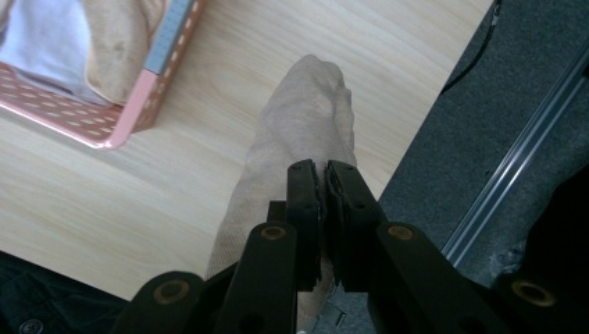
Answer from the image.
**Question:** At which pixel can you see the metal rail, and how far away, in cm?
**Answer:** [516, 159], 100.4 centimeters

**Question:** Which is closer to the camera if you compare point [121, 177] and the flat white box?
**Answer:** I can't find the flat white box in this picture.

